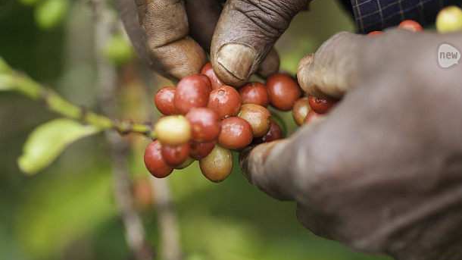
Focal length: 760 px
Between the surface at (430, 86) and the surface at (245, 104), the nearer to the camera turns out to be the surface at (430, 86).
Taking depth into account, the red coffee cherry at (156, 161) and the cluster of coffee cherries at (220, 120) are 29 mm apart.
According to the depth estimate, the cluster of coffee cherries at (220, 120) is 296 mm from the camera.
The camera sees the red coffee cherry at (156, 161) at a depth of 283 mm.
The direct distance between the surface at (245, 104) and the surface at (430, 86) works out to 102 mm.
